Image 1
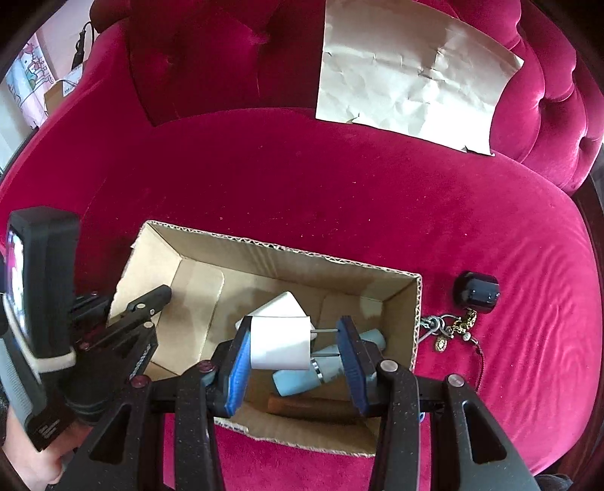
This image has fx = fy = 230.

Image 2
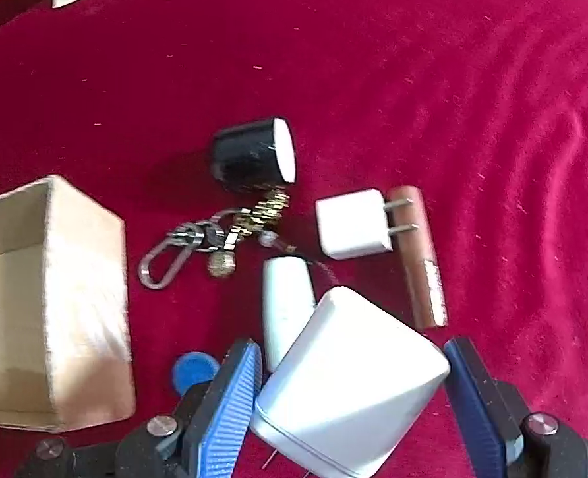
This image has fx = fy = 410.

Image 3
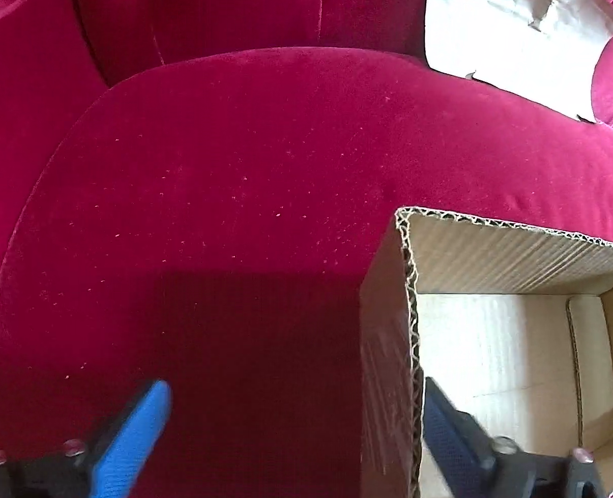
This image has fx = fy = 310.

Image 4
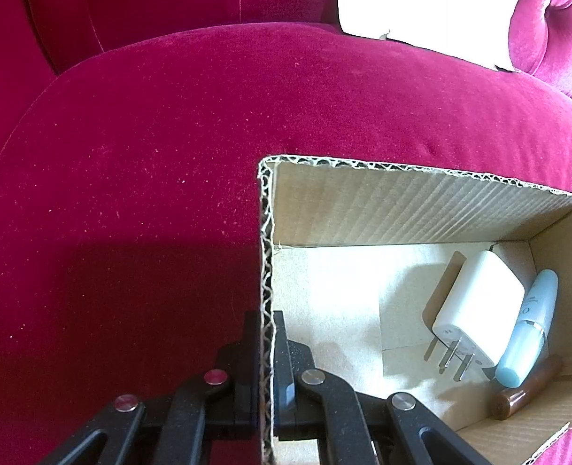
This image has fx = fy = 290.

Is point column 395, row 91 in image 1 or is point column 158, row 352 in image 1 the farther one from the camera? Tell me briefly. Point column 395, row 91 in image 1.
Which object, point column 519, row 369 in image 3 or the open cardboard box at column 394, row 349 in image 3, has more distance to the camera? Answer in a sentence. It would be point column 519, row 369 in image 3.
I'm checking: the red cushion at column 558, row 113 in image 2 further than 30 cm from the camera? no
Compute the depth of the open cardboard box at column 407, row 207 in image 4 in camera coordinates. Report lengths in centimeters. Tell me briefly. About 13.7 cm.
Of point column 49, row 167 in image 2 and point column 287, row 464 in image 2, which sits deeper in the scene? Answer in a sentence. Point column 49, row 167 in image 2 sits farther back.
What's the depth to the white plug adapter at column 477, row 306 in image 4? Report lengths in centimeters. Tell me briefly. Approximately 13.3 cm.
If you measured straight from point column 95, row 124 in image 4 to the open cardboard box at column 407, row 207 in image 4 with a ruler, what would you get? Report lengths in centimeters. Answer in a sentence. That's roughly 29.7 cm.
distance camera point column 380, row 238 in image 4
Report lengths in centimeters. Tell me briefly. Around 16.4 cm.
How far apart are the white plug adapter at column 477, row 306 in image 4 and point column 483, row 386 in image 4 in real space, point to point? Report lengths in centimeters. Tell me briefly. 6.2 cm
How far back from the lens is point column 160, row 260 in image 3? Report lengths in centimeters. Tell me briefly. 17.3 cm or so.
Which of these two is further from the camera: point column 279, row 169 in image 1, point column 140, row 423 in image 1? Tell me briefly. Probably point column 279, row 169 in image 1.
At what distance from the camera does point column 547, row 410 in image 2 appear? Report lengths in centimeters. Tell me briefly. Maybe 15.8 cm.
